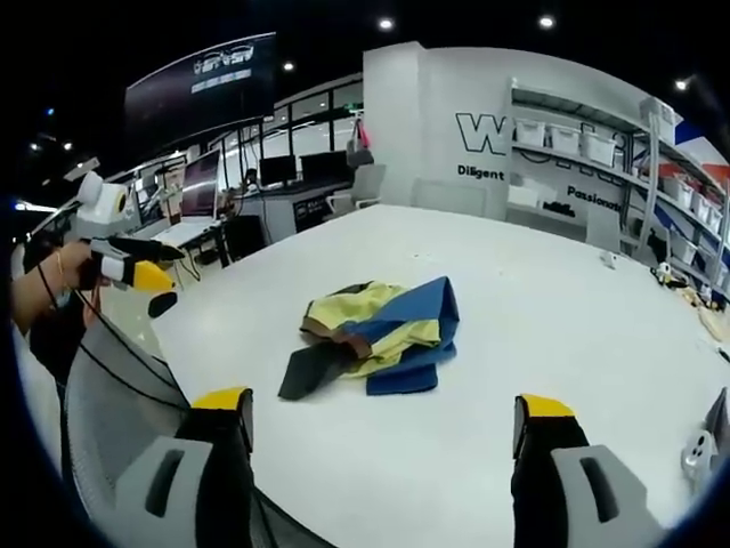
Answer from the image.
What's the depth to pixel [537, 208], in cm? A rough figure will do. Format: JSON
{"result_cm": 164}

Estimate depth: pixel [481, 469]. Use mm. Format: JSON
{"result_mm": 173}

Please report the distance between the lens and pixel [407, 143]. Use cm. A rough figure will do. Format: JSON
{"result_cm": 235}

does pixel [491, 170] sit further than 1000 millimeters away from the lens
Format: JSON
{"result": true}

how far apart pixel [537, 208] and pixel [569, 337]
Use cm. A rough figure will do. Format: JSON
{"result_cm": 183}

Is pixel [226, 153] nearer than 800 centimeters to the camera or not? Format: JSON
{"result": true}

